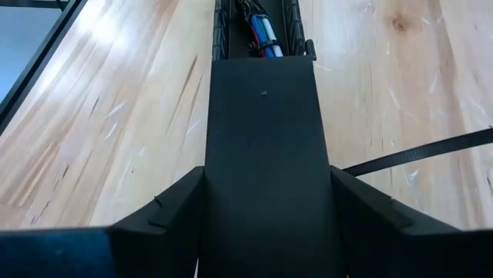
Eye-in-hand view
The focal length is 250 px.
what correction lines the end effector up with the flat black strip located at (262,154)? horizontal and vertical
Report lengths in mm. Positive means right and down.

-4, -15

